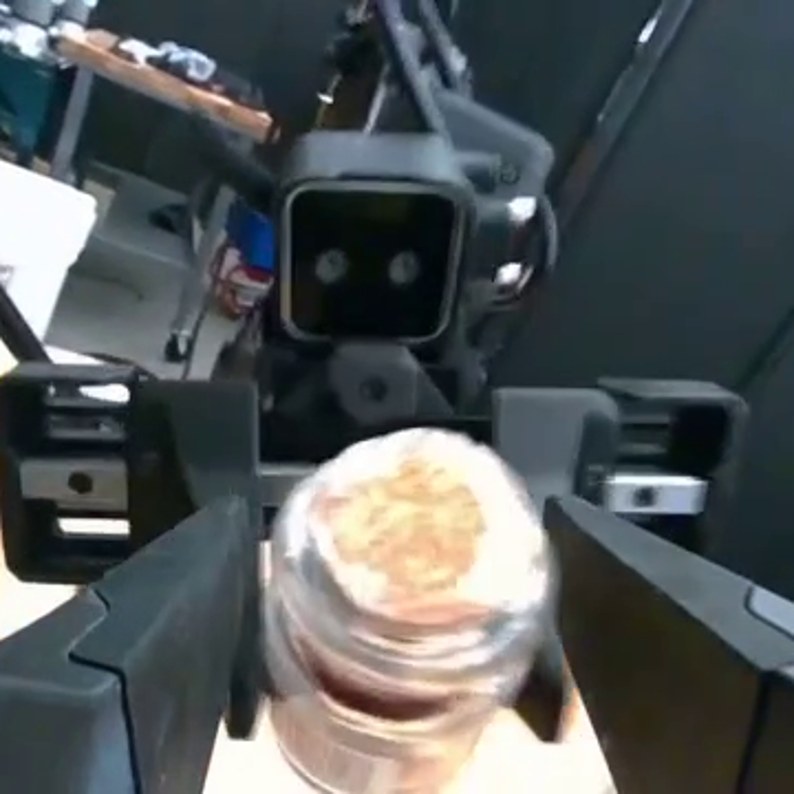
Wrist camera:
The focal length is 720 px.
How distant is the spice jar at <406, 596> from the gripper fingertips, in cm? 2.4 cm
